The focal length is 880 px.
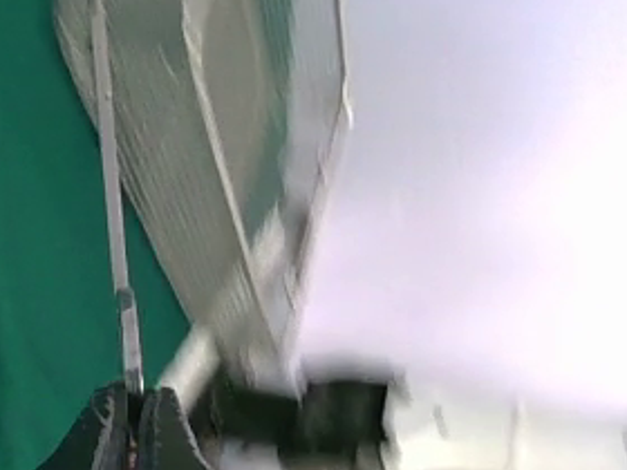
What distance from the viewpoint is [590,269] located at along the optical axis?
925mm

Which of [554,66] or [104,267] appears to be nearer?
[104,267]

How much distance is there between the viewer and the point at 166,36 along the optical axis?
34.7 centimetres

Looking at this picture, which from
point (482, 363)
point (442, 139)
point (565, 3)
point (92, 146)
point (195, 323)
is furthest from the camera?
point (482, 363)

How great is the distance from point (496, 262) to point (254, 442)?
38.3cm

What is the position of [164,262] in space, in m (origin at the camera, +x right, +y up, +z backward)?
(-0.090, -0.017, -0.527)

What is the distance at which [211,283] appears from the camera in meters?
0.533

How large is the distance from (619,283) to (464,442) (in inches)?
14.57

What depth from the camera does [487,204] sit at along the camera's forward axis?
0.917 metres

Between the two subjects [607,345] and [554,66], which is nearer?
[554,66]

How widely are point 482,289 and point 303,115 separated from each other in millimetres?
292

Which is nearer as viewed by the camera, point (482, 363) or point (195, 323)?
point (195, 323)

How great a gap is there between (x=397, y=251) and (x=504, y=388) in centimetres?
20.0

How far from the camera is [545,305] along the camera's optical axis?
952mm

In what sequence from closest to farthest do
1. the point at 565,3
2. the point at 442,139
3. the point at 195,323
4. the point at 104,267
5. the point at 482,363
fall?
1. the point at 104,267
2. the point at 195,323
3. the point at 565,3
4. the point at 442,139
5. the point at 482,363

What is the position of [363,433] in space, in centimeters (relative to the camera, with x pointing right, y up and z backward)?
(3.5, -14.1, -62.9)

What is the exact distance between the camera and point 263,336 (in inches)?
23.40

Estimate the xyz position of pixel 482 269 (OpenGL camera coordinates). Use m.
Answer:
(0.172, -0.037, -0.948)

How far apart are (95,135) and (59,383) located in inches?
4.81

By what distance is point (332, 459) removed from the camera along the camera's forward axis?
2.075 ft

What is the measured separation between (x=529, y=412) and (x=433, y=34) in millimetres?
382

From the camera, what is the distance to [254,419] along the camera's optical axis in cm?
66.4

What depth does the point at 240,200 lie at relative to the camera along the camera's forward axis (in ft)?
2.308
